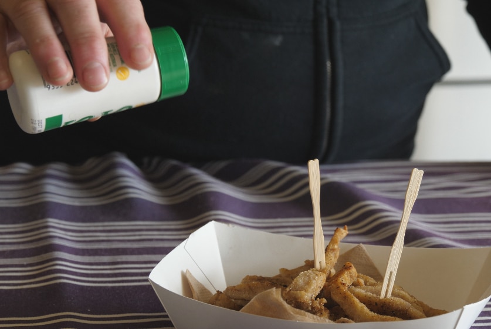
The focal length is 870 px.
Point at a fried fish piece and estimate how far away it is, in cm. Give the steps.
Pixel: (348, 298)
Edge pixels: (332, 277), (373, 321)
Span in the image = sqrt((373 - 332)^2 + (321 - 277)^2) = 60 px
True span: about 3.3 cm
Depth = focal length * true span / span in the image = 870 * 3.3 / 60 = 47.9 cm
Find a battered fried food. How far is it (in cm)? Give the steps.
Pixel: (323, 293)
Edge pixels: (191, 288), (444, 311)
Span in the image = sqrt((444 - 191)^2 + (311 - 288)^2) = 254 px
True span: about 14.2 cm
Depth = focal length * true span / span in the image = 870 * 14.2 / 254 = 48.6 cm
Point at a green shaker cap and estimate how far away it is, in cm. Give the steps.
Pixel: (170, 61)
Edge pixels: (165, 26), (176, 95)
Span in the image = sqrt((176 - 165)^2 + (95 - 26)^2) = 70 px
True span: about 4.5 cm
Depth = focal length * true span / span in the image = 870 * 4.5 / 70 = 55.9 cm
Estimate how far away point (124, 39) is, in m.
0.54
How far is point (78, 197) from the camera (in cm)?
71.7
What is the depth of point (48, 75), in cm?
50.9
